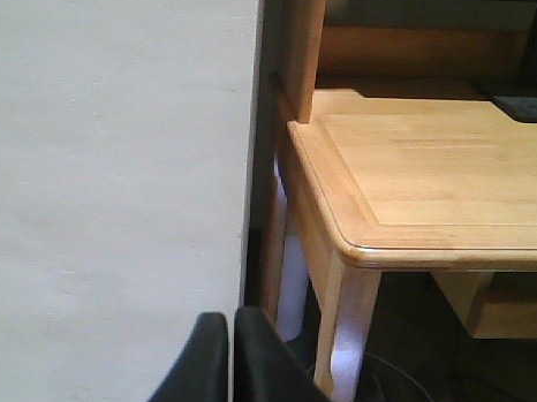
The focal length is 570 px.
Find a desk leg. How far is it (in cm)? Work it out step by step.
Position in the image: (352, 288)
Edge pixels: (319, 331), (364, 341)
Size in the image = √((364 − 319)² + (341 − 331)²) = 46 px
Real size ≈ 4.9 cm
Depth = focal length × real size / size in the image = 570 × 4.9 / 46 = 60.7 cm
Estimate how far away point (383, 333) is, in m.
1.485
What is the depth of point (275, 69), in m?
0.921
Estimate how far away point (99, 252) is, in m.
0.828
